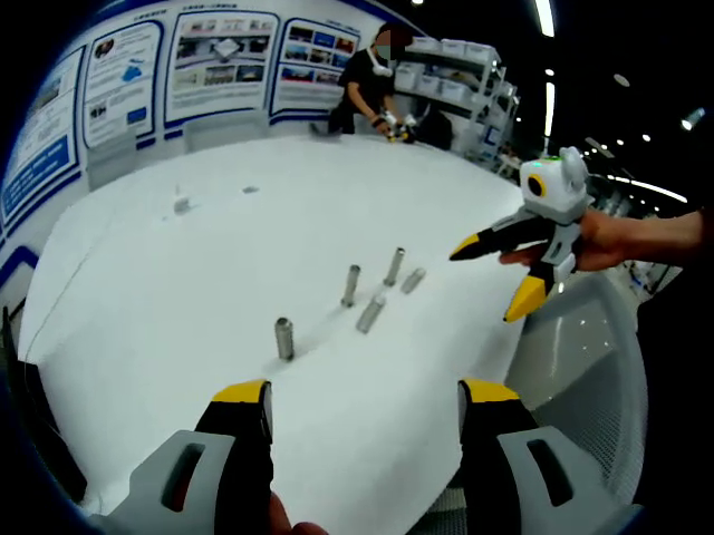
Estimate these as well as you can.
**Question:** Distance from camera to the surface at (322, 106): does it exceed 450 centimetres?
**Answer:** no

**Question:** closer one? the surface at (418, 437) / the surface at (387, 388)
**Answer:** the surface at (418, 437)

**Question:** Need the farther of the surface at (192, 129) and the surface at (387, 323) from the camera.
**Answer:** the surface at (192, 129)

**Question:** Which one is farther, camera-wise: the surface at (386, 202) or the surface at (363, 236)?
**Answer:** the surface at (386, 202)

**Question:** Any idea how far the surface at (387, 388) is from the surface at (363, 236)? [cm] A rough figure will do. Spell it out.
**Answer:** twenty-seven centimetres

